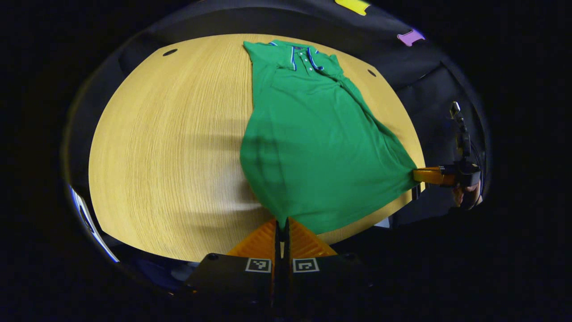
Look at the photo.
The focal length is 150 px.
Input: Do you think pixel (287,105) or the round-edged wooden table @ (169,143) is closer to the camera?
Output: When pixel (287,105) and the round-edged wooden table @ (169,143) are compared by distance to the camera, the closer is the round-edged wooden table @ (169,143).
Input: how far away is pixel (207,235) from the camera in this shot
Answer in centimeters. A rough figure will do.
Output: The range from the camera to pixel (207,235) is 15cm.
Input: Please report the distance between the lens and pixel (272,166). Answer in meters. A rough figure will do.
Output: Along the camera's viewing axis, pixel (272,166) is 0.20m out.
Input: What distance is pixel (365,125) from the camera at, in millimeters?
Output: Looking through the camera, pixel (365,125) is about 271mm away.
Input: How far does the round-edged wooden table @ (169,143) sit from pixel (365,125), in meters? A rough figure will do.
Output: distance from pixel (365,125) to the round-edged wooden table @ (169,143) is roughly 0.38m
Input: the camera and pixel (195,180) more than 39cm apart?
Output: No.
